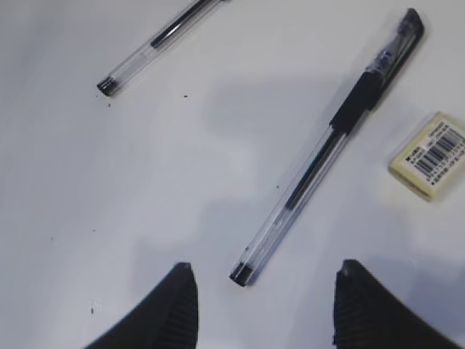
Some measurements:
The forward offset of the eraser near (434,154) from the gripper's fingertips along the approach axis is 0.059 m.
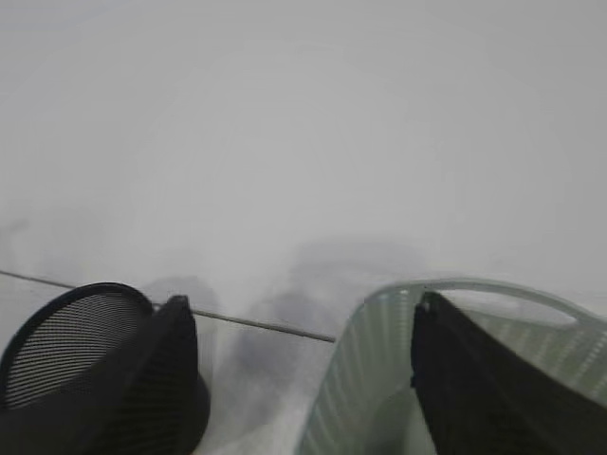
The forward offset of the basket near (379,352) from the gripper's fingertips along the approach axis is 0.116 m.
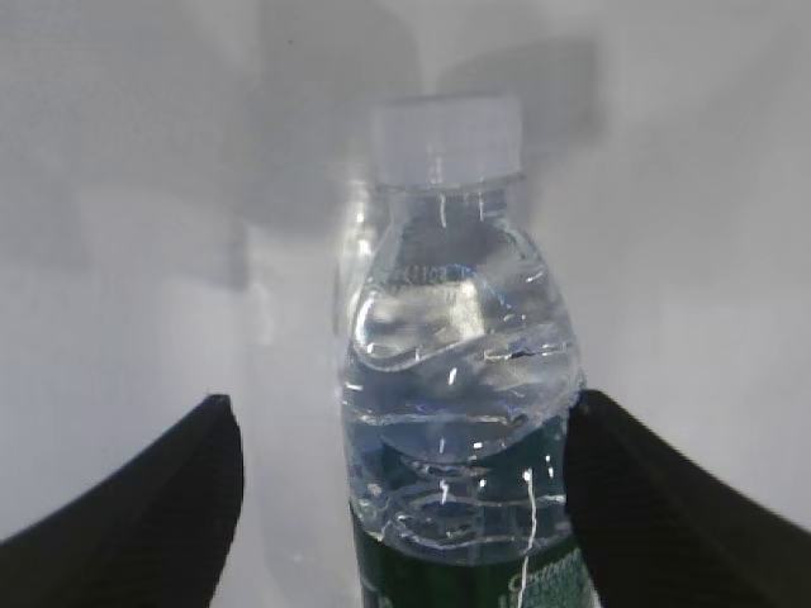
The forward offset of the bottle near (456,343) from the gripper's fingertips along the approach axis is 0.016 m.
